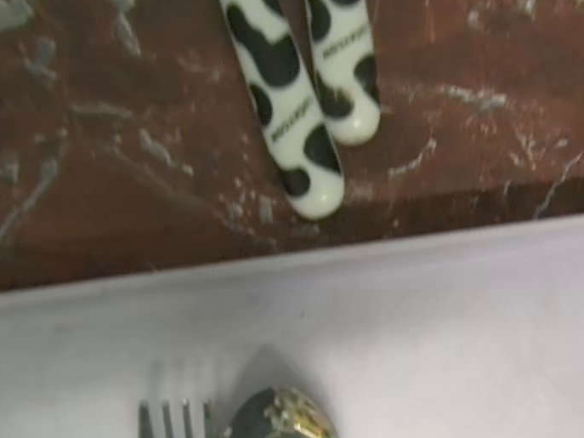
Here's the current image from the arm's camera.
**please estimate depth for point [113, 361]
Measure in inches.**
It's 6.2 in away.

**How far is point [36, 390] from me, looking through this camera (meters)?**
Depth: 0.159 m.

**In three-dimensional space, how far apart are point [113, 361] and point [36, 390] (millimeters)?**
approx 21 mm

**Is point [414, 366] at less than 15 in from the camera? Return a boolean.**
True

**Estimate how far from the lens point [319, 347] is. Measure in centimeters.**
I'd say 15.9 cm.

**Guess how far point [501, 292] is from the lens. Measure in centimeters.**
Maybe 15.9 cm.

